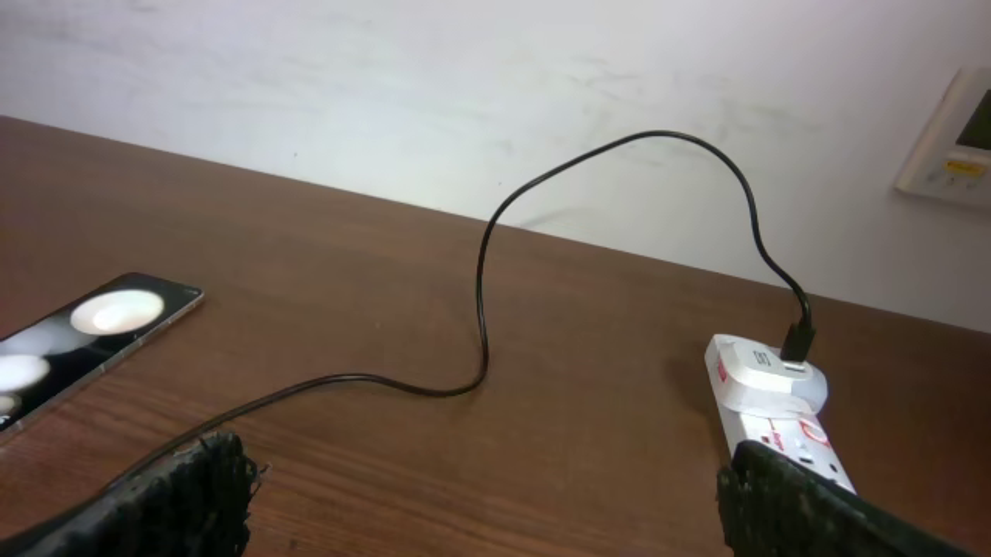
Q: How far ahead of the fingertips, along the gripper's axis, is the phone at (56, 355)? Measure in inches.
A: 8 in
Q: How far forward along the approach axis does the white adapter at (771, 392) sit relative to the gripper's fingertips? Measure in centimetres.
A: 20 cm
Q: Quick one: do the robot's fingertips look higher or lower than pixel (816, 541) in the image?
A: higher
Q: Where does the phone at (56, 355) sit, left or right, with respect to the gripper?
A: left
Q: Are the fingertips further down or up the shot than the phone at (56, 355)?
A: down
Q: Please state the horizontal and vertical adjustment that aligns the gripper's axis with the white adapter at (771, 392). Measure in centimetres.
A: 19 cm to the right, then 14 cm down
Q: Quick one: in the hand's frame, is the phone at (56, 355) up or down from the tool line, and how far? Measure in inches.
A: 4 in down
